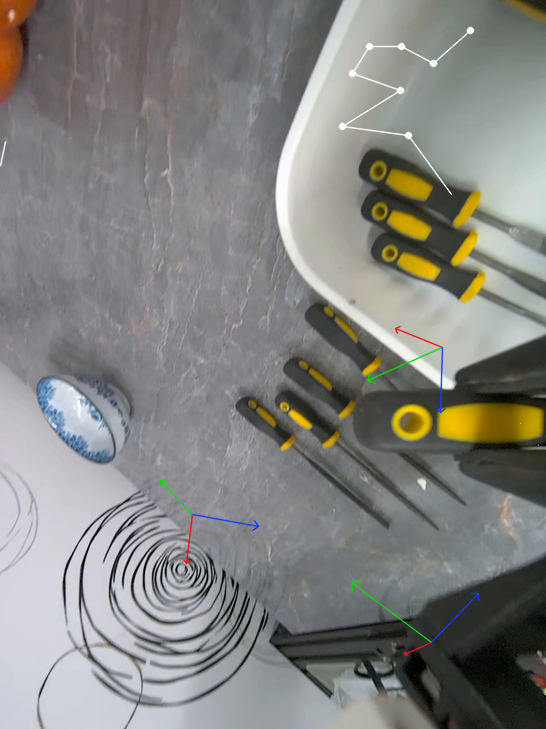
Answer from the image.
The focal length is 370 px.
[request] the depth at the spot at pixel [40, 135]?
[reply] 0.343 metres
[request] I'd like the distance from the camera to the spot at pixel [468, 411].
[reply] 0.081 metres
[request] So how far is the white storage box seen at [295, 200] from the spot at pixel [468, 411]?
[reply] 0.153 metres
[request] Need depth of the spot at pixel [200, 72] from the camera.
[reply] 0.258 metres
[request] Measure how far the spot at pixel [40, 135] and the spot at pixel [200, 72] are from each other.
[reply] 0.166 metres
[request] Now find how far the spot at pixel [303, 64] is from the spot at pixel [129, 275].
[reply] 0.209 metres
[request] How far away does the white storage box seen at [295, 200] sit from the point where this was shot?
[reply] 0.200 metres
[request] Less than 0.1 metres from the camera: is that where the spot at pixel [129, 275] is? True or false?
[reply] false
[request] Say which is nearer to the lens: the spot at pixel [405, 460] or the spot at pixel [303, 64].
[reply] the spot at pixel [303, 64]
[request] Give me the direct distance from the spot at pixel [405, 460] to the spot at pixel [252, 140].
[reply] 0.245 metres
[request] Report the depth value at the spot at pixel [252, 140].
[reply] 0.258 metres
